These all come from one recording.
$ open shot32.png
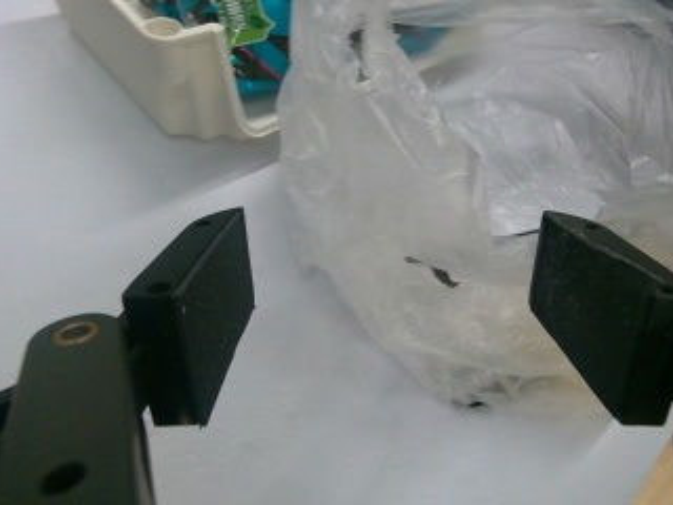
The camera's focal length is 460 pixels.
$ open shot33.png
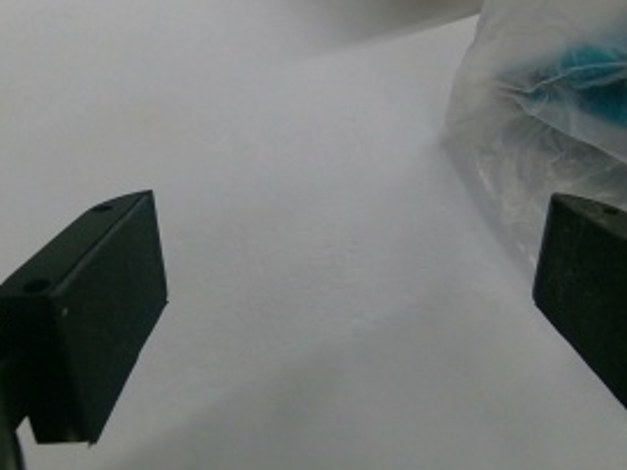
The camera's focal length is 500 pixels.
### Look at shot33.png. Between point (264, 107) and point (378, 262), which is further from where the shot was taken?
Point (264, 107) sits farther back.

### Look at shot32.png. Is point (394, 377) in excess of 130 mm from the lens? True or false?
true

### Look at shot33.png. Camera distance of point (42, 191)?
Roughly 182 mm from the viewpoint.

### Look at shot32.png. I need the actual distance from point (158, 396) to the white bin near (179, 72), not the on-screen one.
That's roughly 200 mm.

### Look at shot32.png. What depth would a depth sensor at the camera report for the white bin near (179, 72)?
I'd say 236 mm.

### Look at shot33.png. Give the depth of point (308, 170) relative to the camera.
190 mm.

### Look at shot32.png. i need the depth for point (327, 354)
The depth is 220 mm.

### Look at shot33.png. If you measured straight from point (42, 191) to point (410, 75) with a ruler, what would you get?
Close to 158 mm.

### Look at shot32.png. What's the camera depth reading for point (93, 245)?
Roughly 236 mm.

